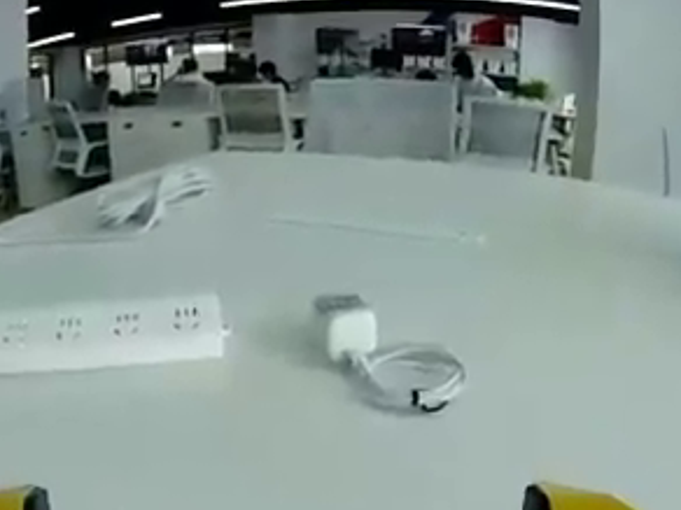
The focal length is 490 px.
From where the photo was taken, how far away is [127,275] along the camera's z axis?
0.483m

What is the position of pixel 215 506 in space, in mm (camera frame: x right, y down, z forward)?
(-59, 124, 215)

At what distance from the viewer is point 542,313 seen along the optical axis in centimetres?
42.6

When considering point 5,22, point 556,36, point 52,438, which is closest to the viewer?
point 52,438

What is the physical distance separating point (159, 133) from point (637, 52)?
2.917m

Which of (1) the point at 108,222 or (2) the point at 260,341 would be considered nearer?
(2) the point at 260,341

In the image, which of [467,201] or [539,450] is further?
[467,201]

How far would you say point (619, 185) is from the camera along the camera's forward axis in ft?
8.227

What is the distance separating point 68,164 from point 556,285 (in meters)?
3.626

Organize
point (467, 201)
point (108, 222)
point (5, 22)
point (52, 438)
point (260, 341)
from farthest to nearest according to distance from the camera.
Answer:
point (5, 22), point (467, 201), point (108, 222), point (260, 341), point (52, 438)

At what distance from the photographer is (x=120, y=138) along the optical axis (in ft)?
9.896

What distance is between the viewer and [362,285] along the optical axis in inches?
18.76

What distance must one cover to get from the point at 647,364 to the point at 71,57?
19.487ft

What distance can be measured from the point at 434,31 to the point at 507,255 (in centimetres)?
505.8

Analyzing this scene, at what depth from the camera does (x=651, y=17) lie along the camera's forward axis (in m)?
2.110

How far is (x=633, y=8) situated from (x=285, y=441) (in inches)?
114.98

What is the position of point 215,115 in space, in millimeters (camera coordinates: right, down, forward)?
(-742, -860, 2853)

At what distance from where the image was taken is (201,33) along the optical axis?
4828 mm

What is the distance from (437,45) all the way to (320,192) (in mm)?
4766

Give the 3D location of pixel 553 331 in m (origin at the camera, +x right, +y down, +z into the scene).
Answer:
(0.185, 0.063, 0.393)

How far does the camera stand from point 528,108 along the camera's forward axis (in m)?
2.207

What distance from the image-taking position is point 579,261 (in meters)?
0.553
